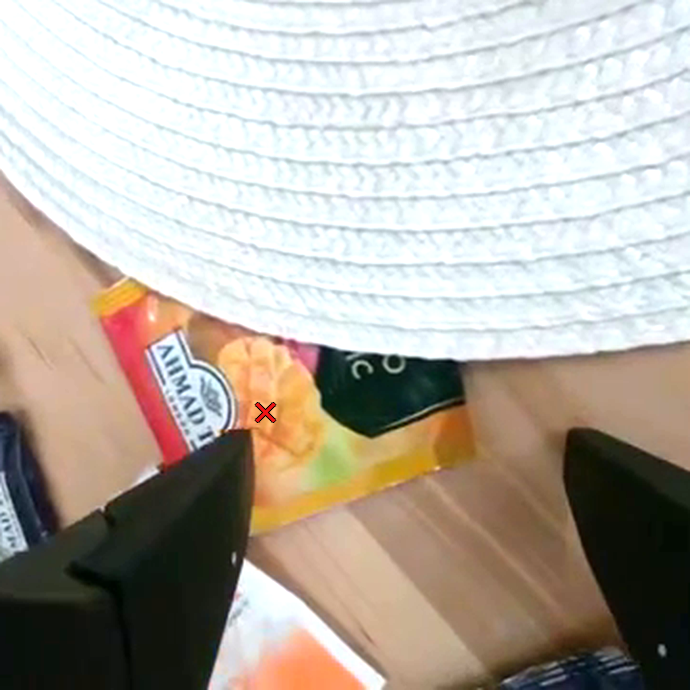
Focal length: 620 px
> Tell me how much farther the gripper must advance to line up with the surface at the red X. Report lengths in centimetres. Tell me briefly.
Roughly 3.0 cm ahead of the tips.
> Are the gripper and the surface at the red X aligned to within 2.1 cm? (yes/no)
no
